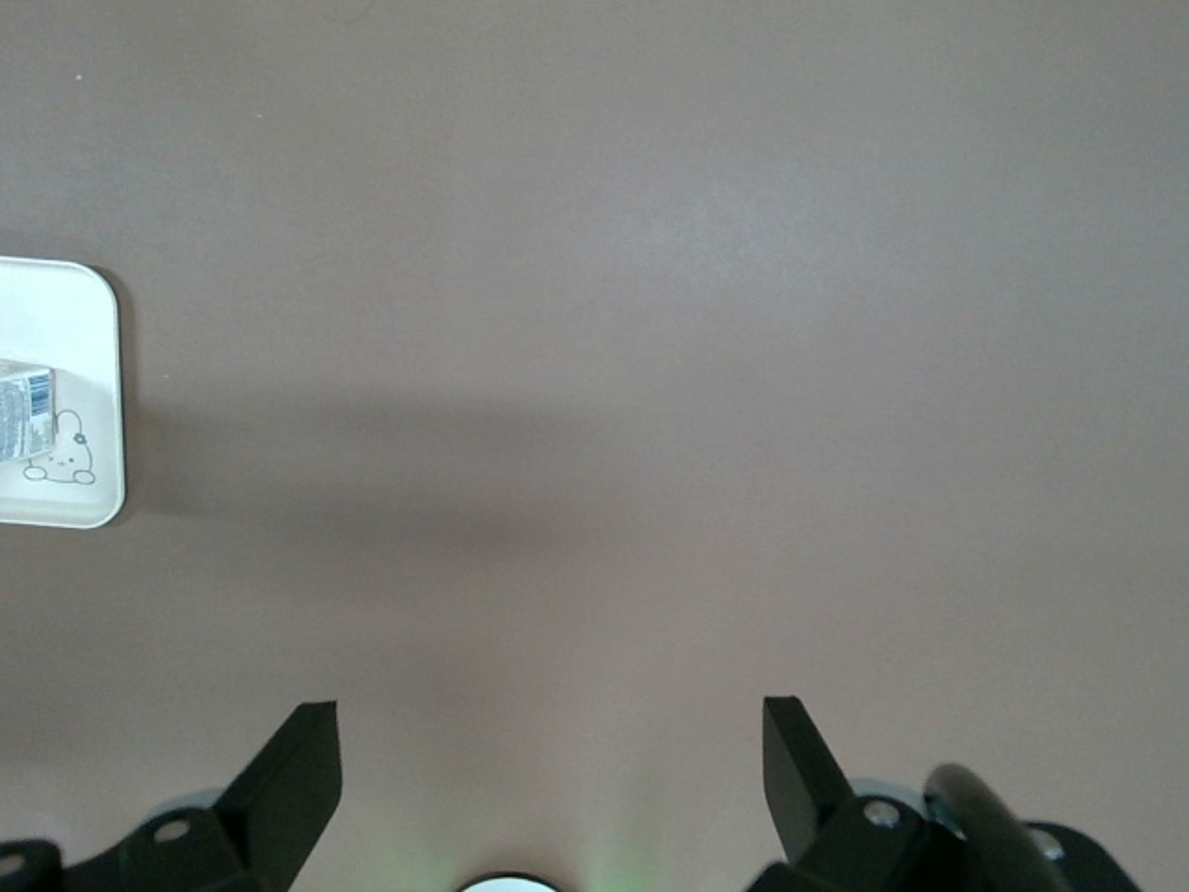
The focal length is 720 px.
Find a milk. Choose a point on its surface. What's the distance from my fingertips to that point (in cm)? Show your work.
Where the fingertips would meet: at (551, 710), depth: about 16.4 cm
Milk: at (17, 409), depth: about 55.3 cm
Ahead = object depth - fingertip depth = 55.3 - 16.4 = 38.9 cm
Right of the fingertips: about -44.1 cm
Down from the fingertips: about -9.0 cm
Straight-line distance = sqrt(ahead^2 + right^2 + down^2) = sqrt(38.9^2 + (-44.1)^2 + (-9.0)^2) = 59.5 cm
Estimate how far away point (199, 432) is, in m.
0.60
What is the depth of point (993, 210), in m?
0.56
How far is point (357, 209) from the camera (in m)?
0.56
